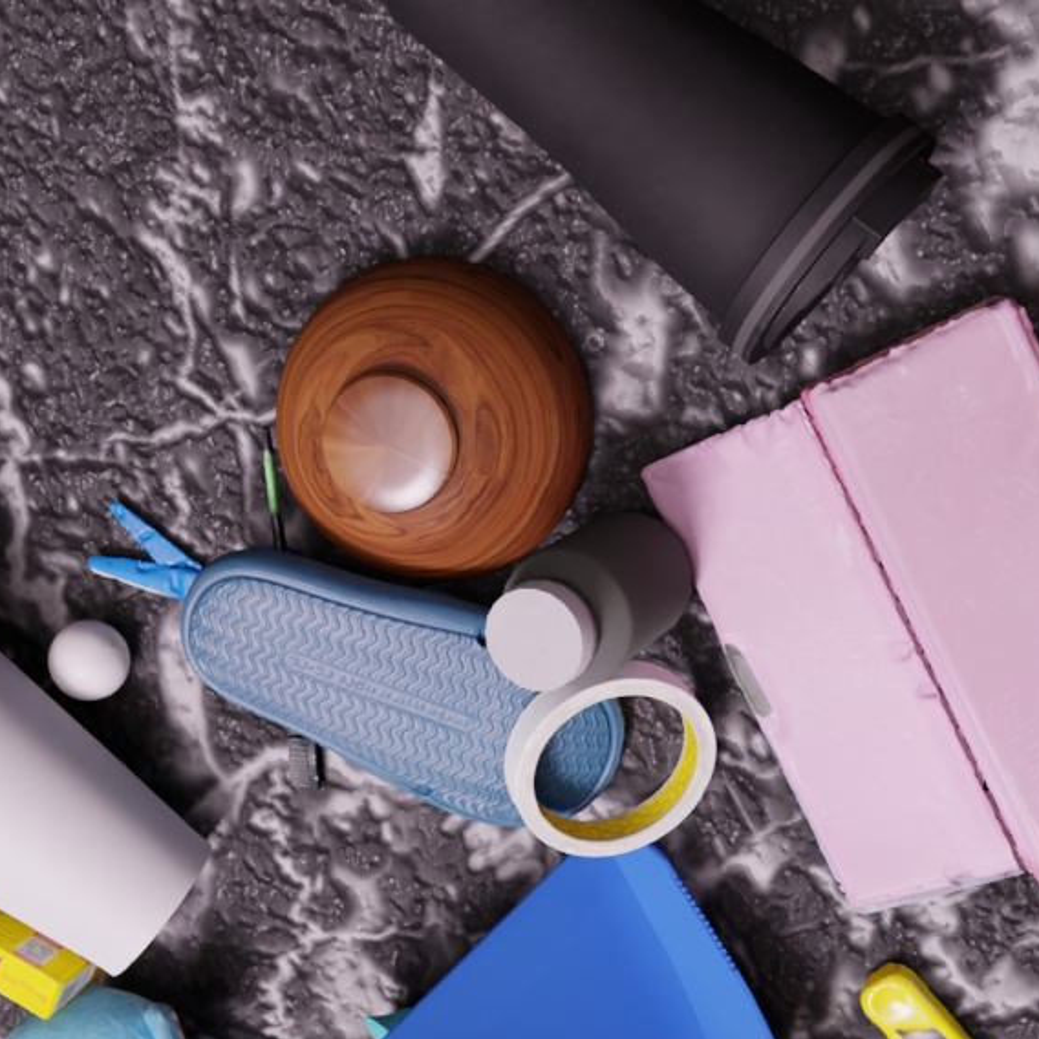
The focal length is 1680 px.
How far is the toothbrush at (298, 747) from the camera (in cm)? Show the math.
Edges: (275, 453), (305, 792)
Actual size across the line of sight ≈ 16.1 cm
Apparent size = √((305 - 275)² + (792 - 453)²) = 340 px
Distance = focal length · actual size / apparent size = 1680 · 16.1 / 340 = 79.6 cm
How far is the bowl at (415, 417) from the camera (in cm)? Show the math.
Edges: (274, 423), (593, 423)
Actual size across the line of sight ≈ 14.0 cm
Apparent size = 593 - 274 = 319 px
Distance = focal length · actual size / apparent size = 1680 · 14.0 / 319 = 73.7 cm
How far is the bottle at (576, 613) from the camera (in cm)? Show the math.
Edges: (499, 671), (681, 539)
Actual size across the line of sight ≈ 9.5 cm
Apparent size = √((681 - 499)² + (671 - 539)²) = 225 px
Distance = focal length · actual size / apparent size = 1680 · 9.5 / 225 = 70.9 cm
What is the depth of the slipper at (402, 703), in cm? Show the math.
Edges: (195, 574), (606, 787)
Actual size across the line of sight ≈ 21.2 cm
Apparent size = √((606 - 195)² + (787 - 574)²) = 463 px
Distance = focal length · actual size / apparent size = 1680 · 21.2 / 463 = 76.9 cm
